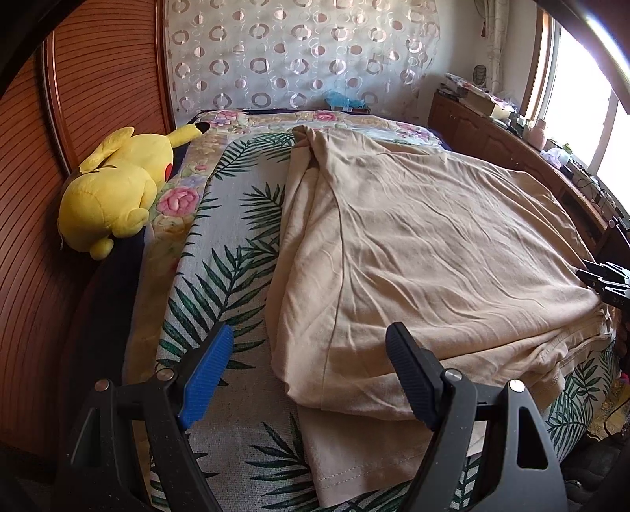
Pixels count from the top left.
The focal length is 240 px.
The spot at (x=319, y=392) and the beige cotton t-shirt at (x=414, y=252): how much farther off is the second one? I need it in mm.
66
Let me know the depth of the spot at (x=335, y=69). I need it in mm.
1442
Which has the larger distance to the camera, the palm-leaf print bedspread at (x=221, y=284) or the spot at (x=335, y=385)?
palm-leaf print bedspread at (x=221, y=284)
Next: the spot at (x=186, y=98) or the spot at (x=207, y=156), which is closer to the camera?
spot at (x=207, y=156)
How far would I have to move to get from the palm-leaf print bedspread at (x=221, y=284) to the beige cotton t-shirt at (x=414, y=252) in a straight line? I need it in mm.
136
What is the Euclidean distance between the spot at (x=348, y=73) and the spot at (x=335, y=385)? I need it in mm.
2108
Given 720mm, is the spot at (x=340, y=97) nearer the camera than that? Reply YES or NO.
NO.
